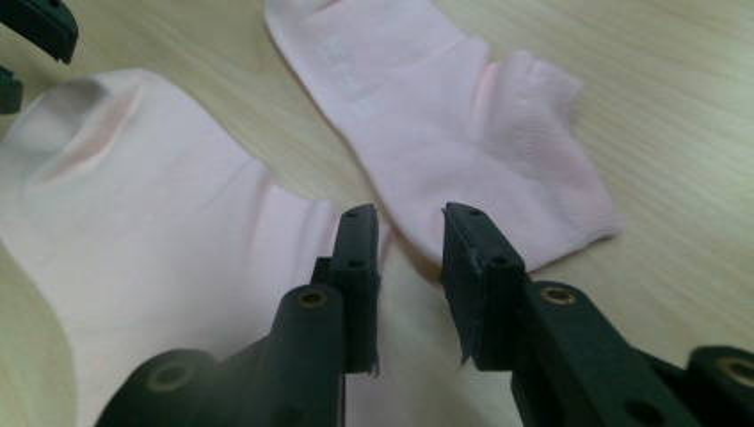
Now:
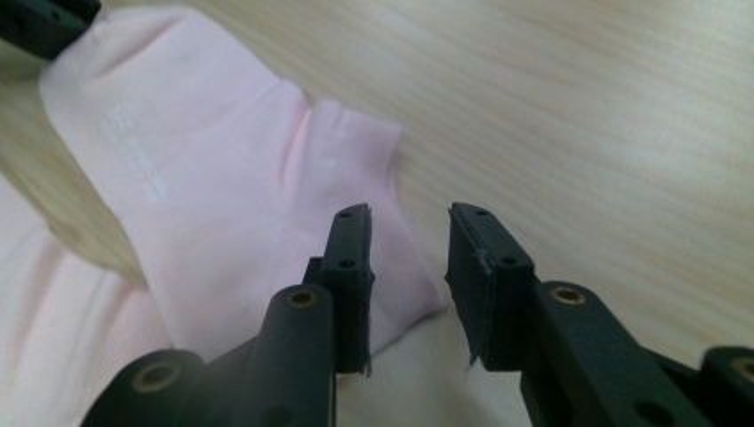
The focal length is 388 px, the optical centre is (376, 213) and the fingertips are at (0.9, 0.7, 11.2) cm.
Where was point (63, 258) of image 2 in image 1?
[269, 188]
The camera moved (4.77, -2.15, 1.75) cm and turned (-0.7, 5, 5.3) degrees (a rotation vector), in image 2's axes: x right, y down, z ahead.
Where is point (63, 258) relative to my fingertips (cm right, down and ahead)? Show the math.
In image 1: (269, 188)
Lens distortion: small
Without the rotation = (269, 188) rotated by (0.7, -5, -5.3) degrees = (229, 194)
Shift in x = 229 - 63 = 166 px
Pixels from centre = 229 - 376 = -147 px
Depth = (focal length * move right - pixels from centre * move ahead) / shift = (388 * 4.77 - (-147) * 1.75) / 166 = (1850.76 - (-257.25)) / 166 = 2108.01 / 166 = 12.7 cm
Right of the camera ≈ -10.4 cm
Down from the camera ≈ 1.5 cm
From the fingertips = (right, down, depth) - fingertips = (-10.4, 1.5, 12.7) - (0.9, 0.7, 11.2) = (-11.3, 0.8, 1.5) cm
Between the fingers? no
